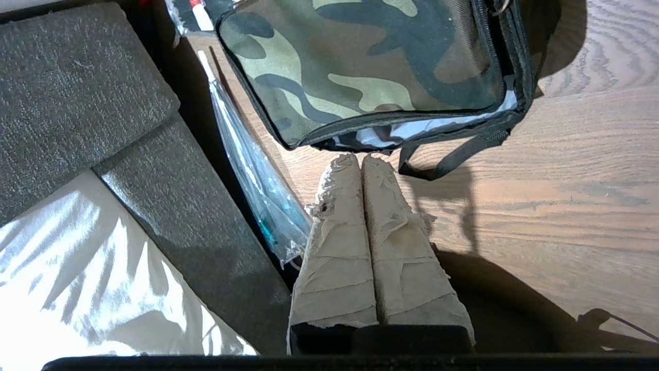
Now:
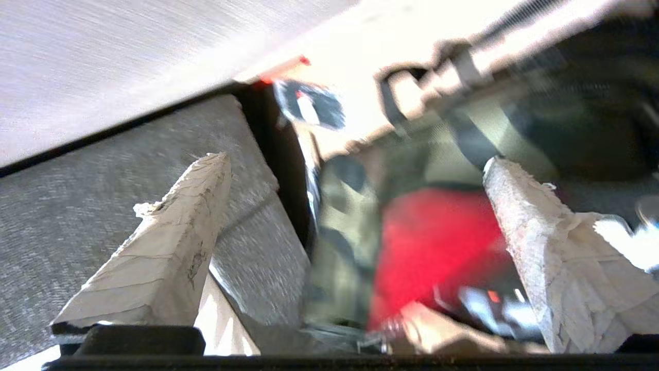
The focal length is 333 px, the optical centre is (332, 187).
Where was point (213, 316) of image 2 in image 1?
[124, 239]
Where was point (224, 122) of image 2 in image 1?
[109, 29]
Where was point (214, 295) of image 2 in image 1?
[122, 217]
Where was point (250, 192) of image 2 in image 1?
[150, 108]
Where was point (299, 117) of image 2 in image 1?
[195, 28]
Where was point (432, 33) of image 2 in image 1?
out of view
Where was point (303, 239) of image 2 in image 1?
[213, 162]
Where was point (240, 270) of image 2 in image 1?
[149, 191]
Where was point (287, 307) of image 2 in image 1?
[204, 229]
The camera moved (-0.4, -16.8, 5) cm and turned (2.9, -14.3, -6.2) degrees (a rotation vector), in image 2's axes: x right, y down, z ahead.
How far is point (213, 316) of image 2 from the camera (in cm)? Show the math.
Same point in image 1: (124, 239)
Lens distortion: small
Corrected for the turn = (124, 239) rotated by (-2.9, 14.3, 6.2) degrees = (220, 233)
Shift in y = 233 - 316 = -83 px
Pixels from centre = 233 - 187 = 46 px
Depth = (focal length * move down - pixels from centre * move ahead) / shift = (333 * (-16.8) - 46 * 5) / (-83) = (-5594.4 - 230) / (-83) = -5824.4 / (-83) = 70.2 cm
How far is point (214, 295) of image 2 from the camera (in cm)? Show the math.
Same point in image 1: (122, 217)
Lens distortion: small
Corrected for the turn = (122, 217) rotated by (-2.9, 14.3, 6.2) degrees = (221, 214)
Shift in y = 214 - 295 = -81 px
Pixels from centre = 214 - 187 = 27 px
Depth = (focal length * move down - pixels from centre * move ahead) / shift = (333 * (-16.8) - 27 * 5) / (-81) = (-5594.4 - 135) / (-81) = -5729.4 / (-81) = 70.7 cm
